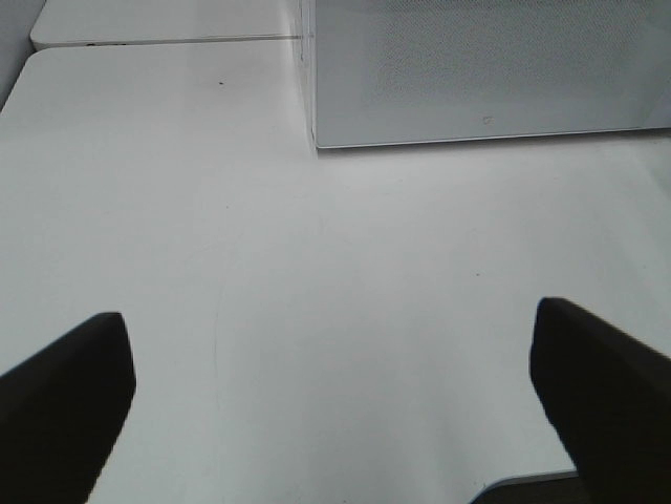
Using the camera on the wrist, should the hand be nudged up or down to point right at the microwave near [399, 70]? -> up
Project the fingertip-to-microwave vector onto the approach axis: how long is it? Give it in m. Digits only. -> 0.400
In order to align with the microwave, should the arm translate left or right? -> right
